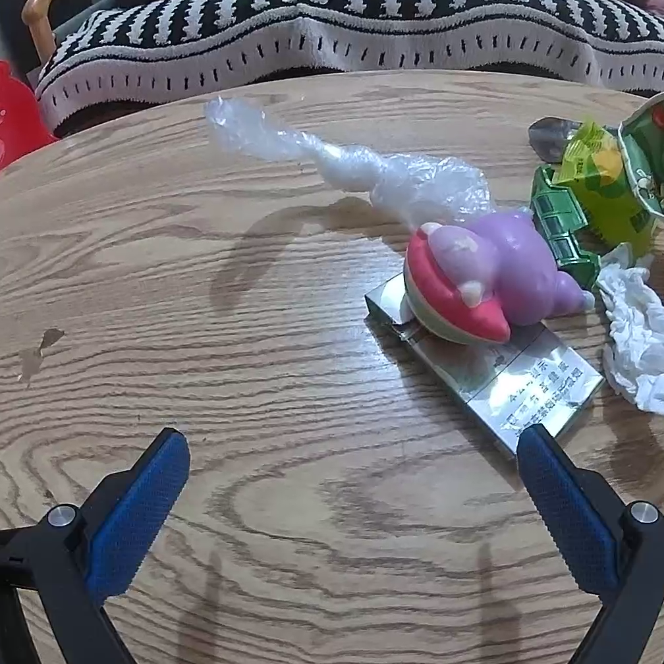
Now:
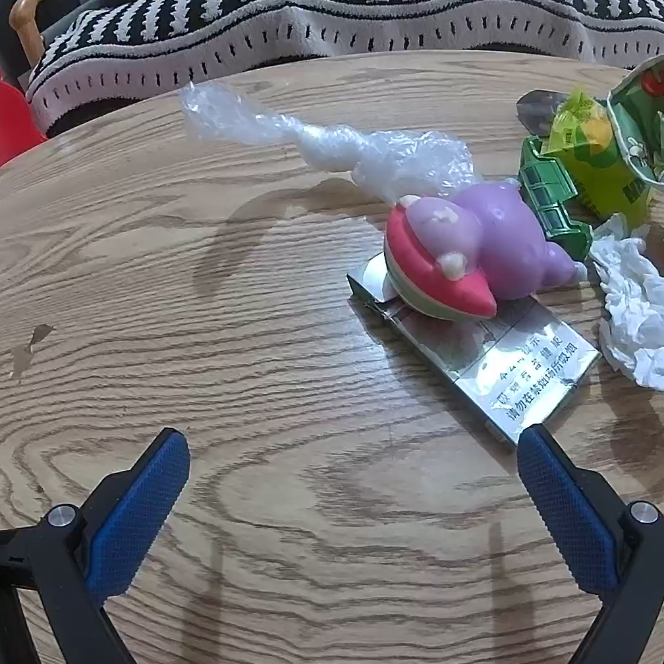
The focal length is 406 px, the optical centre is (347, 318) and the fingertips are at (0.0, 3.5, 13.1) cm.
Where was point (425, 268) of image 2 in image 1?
[445, 295]
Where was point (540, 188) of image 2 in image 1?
[552, 217]
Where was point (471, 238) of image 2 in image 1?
[489, 266]
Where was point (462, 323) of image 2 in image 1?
[475, 346]
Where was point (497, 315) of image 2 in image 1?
[509, 340]
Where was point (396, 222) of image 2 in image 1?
[418, 248]
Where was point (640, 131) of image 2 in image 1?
[649, 163]
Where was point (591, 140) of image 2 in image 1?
[601, 171]
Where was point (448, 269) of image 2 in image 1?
[468, 296]
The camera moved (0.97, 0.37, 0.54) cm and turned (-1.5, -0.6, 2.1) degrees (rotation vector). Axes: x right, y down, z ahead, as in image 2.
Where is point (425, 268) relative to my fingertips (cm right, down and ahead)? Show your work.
Same point in image 1: (445, 295)
Lens distortion: small
Without the rotation = (445, 295) rotated by (1.5, 0.6, -2.1) degrees = (449, 281)
Disparity in x = 449 − 425 = 24 px
Pixels from centre = 449 − 347 = 102 px
Depth = (focal length × move right − pixels from centre × move ahead) ÷ disparity = (406 × 0.97 − 102 × 0.54) ÷ 24 = (393.82 − 55.08) ÷ 24 = 338.74 ÷ 24 = 14.1 cm
Right of the camera = (x − centre x) × depth ÷ focal length = (425 − 347) × 14.1 ÷ 406 = 2.7 cm
Down from the camera = (y − centre y) × depth ÷ focal length = (268 − 318) × 14.1 ÷ 406 = -1.7 cm
From the fingertips = (right, down, depth) − fingertips = (2.7, -1.7, 14.1) − (0.0, 3.5, 13.1) = (2.7, -5.2, 1.0) cm
Between the fingers? no
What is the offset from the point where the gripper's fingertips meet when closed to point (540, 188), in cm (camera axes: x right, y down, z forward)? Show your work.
Same point in image 1: (552, 217)
Lens distortion: too large to triangulate
Depth ≈ 17.6 cm
Right of the camera ≈ 9.5 cm
Down from the camera ≈ -6.4 cm
From the fingertips = (right, down, depth) − fingertips = (9.5, -6.4, 17.6) − (0.0, 3.5, 13.1) = (9.5, -9.9, 4.5) cm
Between the fingers? no
